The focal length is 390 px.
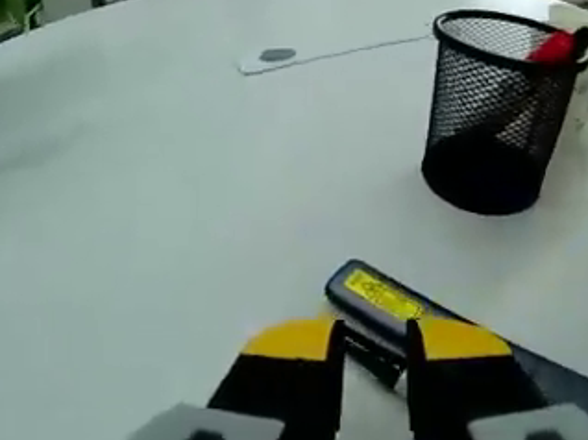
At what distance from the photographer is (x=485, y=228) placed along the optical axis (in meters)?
0.200

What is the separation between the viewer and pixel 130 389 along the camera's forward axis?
15.4 cm

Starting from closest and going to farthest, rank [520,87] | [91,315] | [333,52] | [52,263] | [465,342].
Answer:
[465,342] < [520,87] < [91,315] < [52,263] < [333,52]

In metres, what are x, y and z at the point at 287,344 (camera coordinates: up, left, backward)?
(-0.035, 0.003, -0.106)

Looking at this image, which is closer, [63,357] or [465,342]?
[465,342]

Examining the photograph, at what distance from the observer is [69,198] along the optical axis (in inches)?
9.77

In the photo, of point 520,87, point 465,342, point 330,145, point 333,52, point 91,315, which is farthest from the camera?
point 333,52

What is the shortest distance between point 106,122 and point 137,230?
152 mm

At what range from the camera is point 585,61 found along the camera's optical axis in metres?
0.135

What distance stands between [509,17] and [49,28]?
874 millimetres

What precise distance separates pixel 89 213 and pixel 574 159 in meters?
0.343

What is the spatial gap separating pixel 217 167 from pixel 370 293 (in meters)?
0.143

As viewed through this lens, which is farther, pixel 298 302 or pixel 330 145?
pixel 330 145

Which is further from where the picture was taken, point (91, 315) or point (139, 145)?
point (139, 145)

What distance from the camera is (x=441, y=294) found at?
0.573 feet

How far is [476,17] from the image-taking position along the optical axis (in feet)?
0.619

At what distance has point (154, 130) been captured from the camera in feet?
0.989

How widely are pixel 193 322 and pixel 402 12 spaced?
0.515m

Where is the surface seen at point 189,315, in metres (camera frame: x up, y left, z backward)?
(-0.047, 0.051, -0.181)

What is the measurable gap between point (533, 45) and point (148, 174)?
0.267 m

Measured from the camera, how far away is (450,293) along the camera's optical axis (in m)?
0.175

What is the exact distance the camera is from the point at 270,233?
8.45 inches

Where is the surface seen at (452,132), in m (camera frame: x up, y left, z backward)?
(0.045, -0.082, -0.187)
